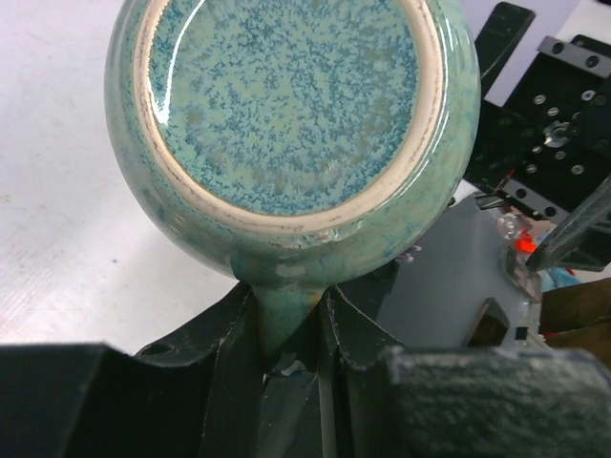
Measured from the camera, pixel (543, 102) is 9.0 in away.
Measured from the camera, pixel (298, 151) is 3.6 in away.
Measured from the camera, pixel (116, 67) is 3.6 in away.
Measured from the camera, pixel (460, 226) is 32.4 in away.
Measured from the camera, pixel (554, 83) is 8.8 in away.
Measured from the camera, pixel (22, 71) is 16.7 in away.
